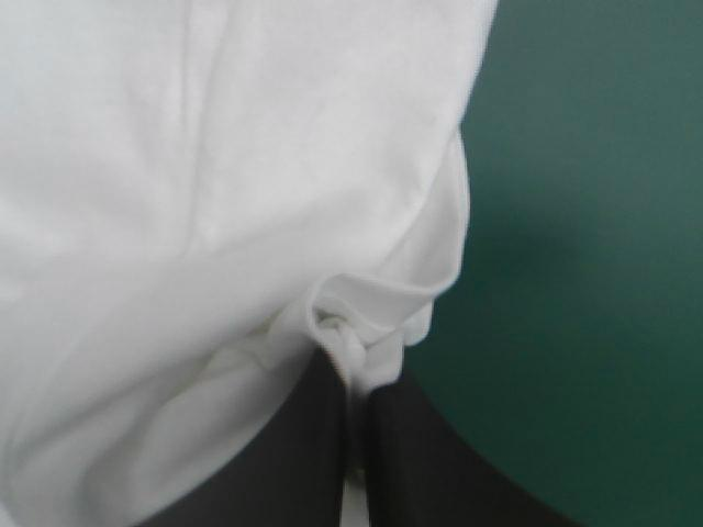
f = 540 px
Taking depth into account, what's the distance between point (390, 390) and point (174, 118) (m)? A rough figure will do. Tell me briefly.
Going straight from point (390, 390) to point (174, 118) covers 0.07 m.

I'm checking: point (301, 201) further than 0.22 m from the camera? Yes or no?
No

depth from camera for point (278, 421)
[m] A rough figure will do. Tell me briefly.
From the viewpoint of this photo, point (278, 421) is 0.09 m away.

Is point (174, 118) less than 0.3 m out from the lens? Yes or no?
Yes

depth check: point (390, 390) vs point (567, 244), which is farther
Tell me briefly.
Between point (390, 390) and point (567, 244), the one lying at greater depth is point (567, 244).

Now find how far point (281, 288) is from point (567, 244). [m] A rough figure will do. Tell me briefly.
As the crow flies, point (567, 244) to point (281, 288) is 0.07 m.

